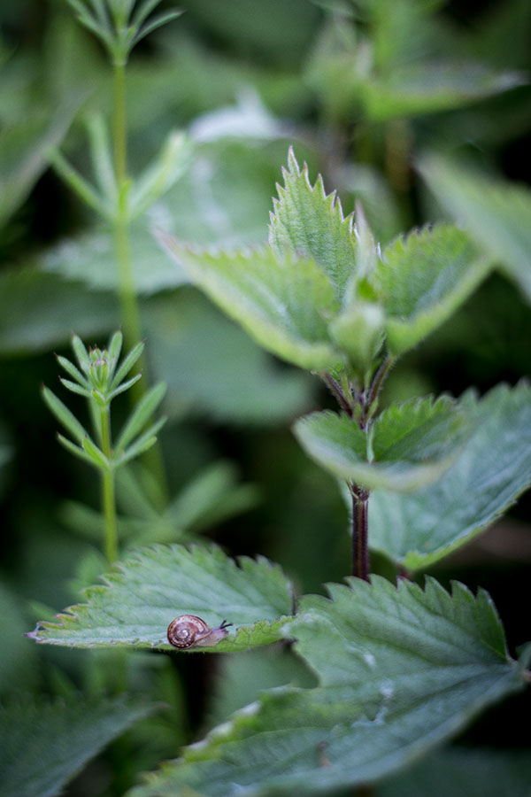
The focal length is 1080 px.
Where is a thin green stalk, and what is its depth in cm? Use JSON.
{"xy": [126, 261], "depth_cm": 25.9}
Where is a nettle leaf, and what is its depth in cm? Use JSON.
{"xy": [175, 596], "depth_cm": 17.7}
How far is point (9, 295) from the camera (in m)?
0.288
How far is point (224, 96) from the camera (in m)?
0.343
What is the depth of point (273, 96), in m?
0.343
